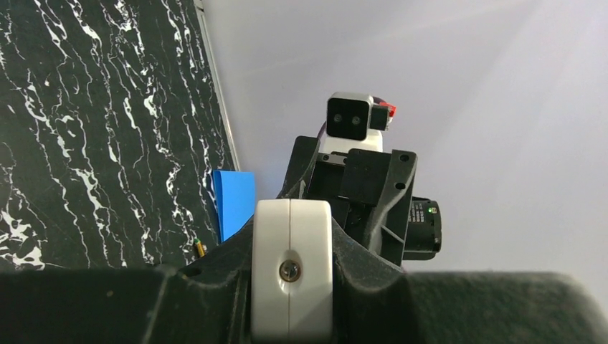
Estimate depth: point (583, 163).
[1] 7 inches [2] 25 inches [3] 13 inches [4] 4 inches
=> 2
Which object has the greater depth, point (97, 192) or point (571, 76)?
[1] point (97, 192) [2] point (571, 76)
=> 2
Find the depth of point (181, 193).
[1] 24 inches [2] 12 inches
=> 1
Can you tell how far point (127, 130) is from the camera?
[1] 20 inches [2] 35 inches
=> 1
How far into the scene is point (131, 233), counting from the camera?
[1] 30 inches [2] 48 inches [3] 19 inches
=> 3
